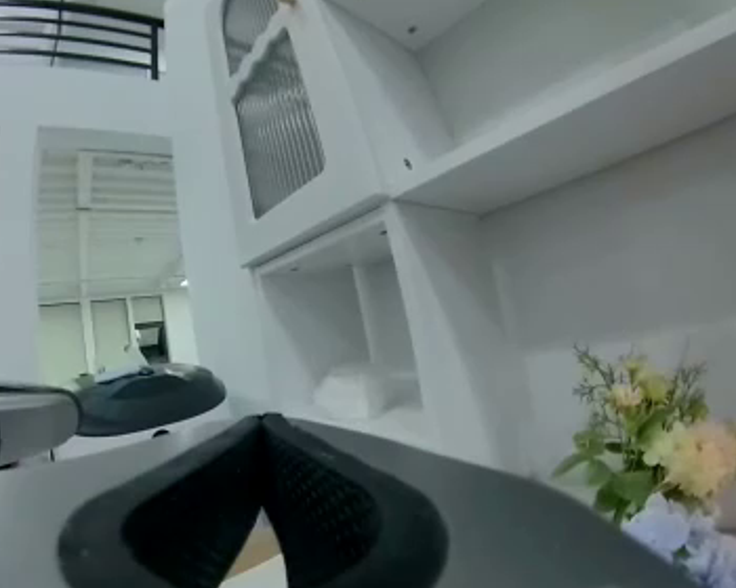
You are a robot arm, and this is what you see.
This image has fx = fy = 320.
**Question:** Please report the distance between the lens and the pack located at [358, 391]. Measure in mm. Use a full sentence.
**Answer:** The pack located at [358, 391] lies at roughly 424 mm from the camera.

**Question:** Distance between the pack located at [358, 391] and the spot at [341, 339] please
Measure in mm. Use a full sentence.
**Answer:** Going straight from the pack located at [358, 391] to the spot at [341, 339] covers 180 mm.

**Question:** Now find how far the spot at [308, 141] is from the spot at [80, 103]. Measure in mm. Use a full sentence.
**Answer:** The spot at [308, 141] lies at a distance from the spot at [80, 103] of about 1705 mm.

